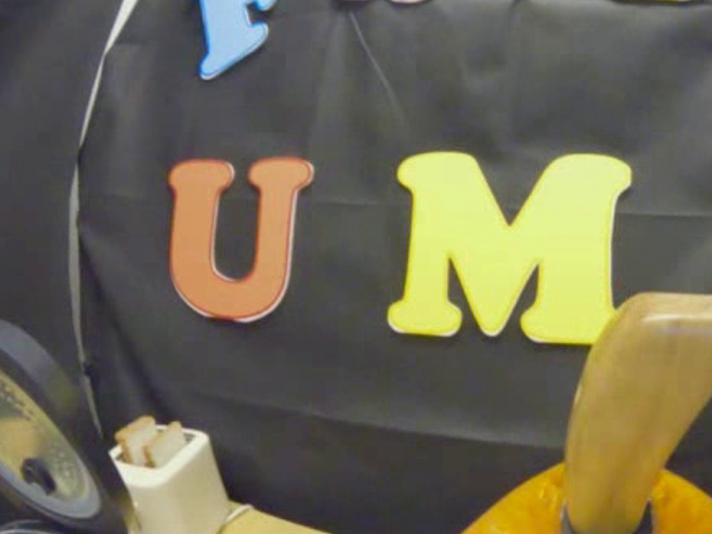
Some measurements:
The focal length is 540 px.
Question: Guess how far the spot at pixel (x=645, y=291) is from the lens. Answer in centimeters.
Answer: 63 centimeters.

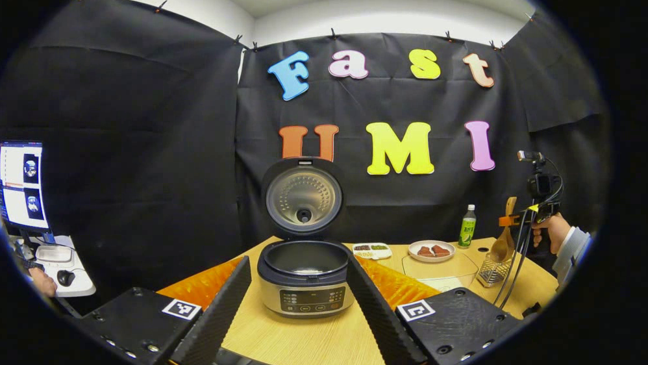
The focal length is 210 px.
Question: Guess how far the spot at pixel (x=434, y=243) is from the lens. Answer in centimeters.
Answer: 76 centimeters.

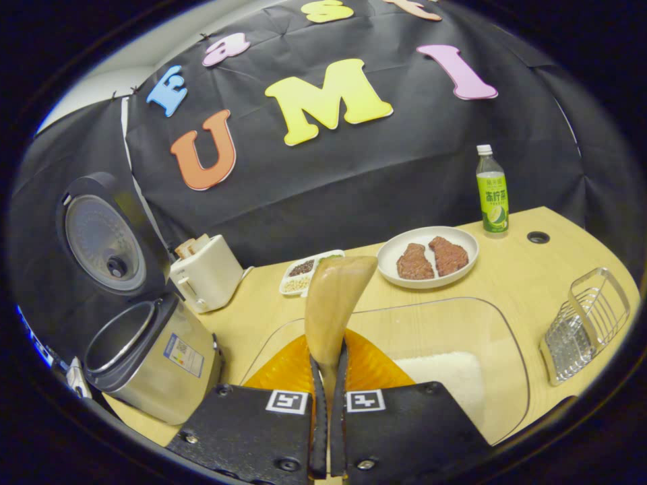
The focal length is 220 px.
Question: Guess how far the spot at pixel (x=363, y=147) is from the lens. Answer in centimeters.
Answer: 57 centimeters.

